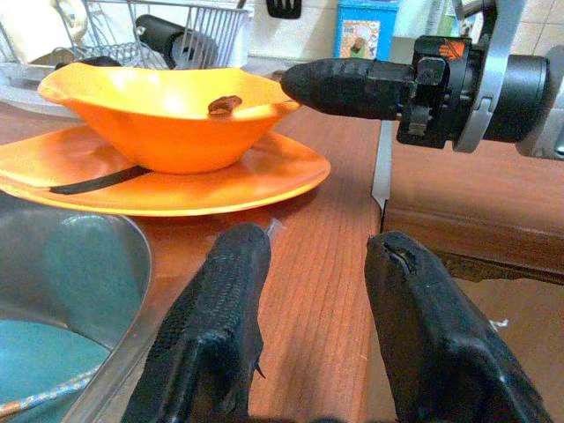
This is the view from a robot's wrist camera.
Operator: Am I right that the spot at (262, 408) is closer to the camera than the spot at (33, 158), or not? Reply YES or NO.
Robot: YES.
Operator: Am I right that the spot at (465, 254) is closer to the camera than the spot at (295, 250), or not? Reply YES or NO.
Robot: NO.
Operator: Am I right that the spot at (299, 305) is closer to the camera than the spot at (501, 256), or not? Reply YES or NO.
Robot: YES.
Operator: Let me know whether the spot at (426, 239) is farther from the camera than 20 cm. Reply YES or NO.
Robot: YES.
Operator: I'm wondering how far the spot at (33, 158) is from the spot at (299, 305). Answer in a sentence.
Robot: It comes to 19.9 cm.
